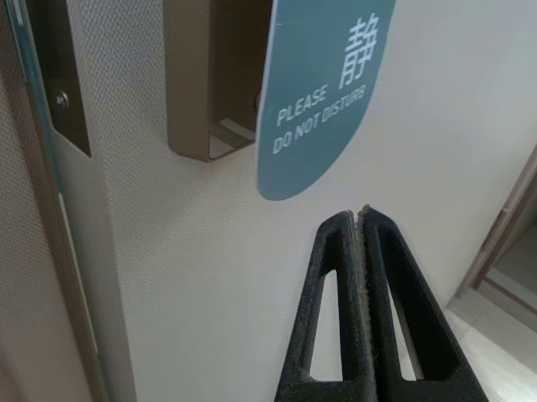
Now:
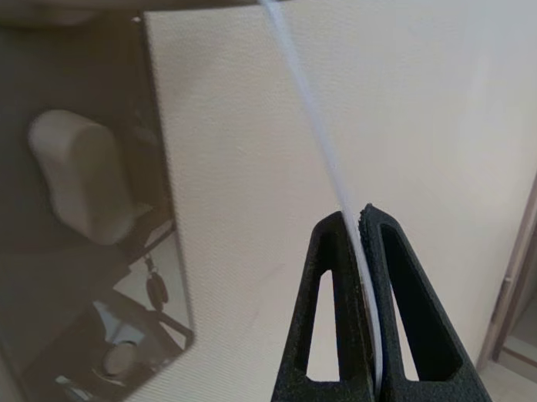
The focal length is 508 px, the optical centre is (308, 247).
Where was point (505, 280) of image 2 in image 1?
[503, 210]
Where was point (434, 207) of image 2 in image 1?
[475, 103]
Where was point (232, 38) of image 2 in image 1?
out of view
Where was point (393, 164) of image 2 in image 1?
[459, 41]
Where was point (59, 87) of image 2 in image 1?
out of view
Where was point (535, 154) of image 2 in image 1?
out of view
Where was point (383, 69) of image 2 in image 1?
out of view
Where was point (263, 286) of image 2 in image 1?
hidden
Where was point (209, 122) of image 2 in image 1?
out of view
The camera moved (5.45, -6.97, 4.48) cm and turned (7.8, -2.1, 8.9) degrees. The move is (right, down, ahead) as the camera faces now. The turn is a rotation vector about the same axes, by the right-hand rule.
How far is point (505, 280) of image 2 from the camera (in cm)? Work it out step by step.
In image 1: (503, 210)
Lens distortion: small
Without the rotation = (503, 210) rotated by (-7.8, 2.1, -8.9) degrees = (521, 247)
Shift in y = 247 - 280 = -33 px
Pixels from centre = 247 - 247 = 0 px
Depth = (focal length * move down - pixels from centre * move ahead) / shift = (508 * (-6.97) - 0 * 4.48) / (-33) = (-3540.76 - 0) / (-33) = -3540.76 / (-33) = 107.3 cm
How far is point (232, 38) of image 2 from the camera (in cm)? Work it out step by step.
In image 1: out of view, so can't triangulate
Depth ~ 22.2 cm
